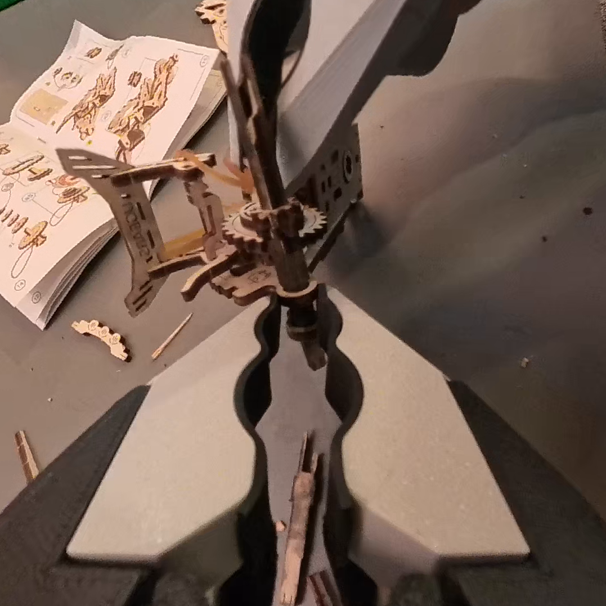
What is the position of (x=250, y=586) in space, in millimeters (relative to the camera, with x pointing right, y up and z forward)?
(-19, -101, 151)

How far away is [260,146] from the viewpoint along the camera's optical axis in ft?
0.405

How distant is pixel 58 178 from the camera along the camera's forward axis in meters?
0.272

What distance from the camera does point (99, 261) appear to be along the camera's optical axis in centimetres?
24.6

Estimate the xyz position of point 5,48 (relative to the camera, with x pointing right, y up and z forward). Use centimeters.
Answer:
(-24.1, 20.2, 38.5)

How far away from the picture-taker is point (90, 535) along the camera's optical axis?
2.45 inches

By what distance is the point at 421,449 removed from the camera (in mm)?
77

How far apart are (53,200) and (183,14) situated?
161 millimetres

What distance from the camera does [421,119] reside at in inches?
8.65

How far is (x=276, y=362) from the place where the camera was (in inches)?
7.35

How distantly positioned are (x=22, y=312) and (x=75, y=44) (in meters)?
0.213

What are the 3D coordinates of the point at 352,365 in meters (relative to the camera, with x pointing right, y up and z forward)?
(0.011, -0.014, 0.098)

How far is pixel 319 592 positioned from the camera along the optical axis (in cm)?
14.0

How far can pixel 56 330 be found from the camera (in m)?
0.233
